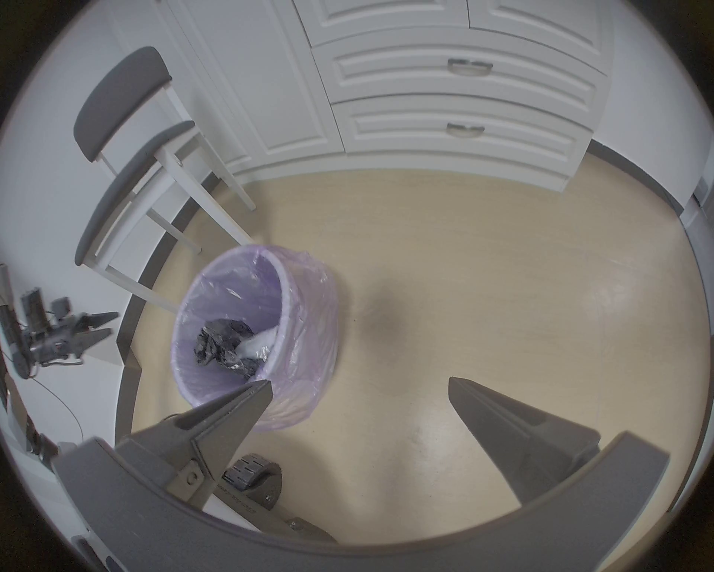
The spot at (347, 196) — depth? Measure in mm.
The range from the camera to the spot at (347, 196) is 620 millimeters.

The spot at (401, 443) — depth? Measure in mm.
The range from the camera to the spot at (401, 443) is 298 millimeters.

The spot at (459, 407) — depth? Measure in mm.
The range from the camera to the spot at (459, 407) is 79 millimeters.

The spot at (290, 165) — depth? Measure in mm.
The range from the camera to the spot at (290, 165) is 725 millimeters.

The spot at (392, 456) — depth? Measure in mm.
The range from the camera to the spot at (392, 456) is 290 millimeters.

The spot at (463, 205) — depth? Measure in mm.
The range from the camera to the spot at (463, 205) is 495 millimeters.

